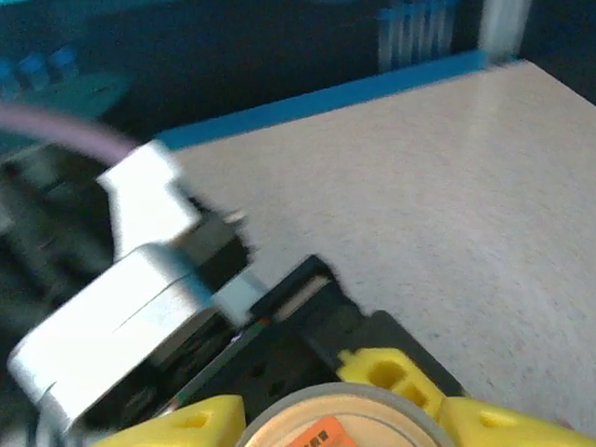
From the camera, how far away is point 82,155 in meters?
0.171

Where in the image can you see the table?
[548, 201]

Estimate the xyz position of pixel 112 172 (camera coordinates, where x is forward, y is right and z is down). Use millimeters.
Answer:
(137, -50, -14)

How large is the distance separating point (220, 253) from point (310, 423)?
0.060 m

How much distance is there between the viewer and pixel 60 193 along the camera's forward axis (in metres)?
0.177

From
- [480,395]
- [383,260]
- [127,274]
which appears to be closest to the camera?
[127,274]

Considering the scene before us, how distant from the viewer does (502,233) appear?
1.708ft

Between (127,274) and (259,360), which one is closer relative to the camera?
(127,274)

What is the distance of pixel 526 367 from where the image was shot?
1.335 ft

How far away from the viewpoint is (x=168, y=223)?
12.8cm

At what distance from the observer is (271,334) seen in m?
0.168

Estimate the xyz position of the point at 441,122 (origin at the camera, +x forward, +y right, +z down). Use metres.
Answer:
(0.678, 0.202, -0.142)

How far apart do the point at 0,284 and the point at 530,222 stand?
49.6 cm

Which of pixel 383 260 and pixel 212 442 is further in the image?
pixel 383 260

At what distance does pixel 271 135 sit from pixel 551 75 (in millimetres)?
453

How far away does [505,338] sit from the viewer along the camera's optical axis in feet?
1.410

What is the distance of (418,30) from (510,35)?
16.5 cm

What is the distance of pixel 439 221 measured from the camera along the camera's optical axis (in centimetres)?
54.4
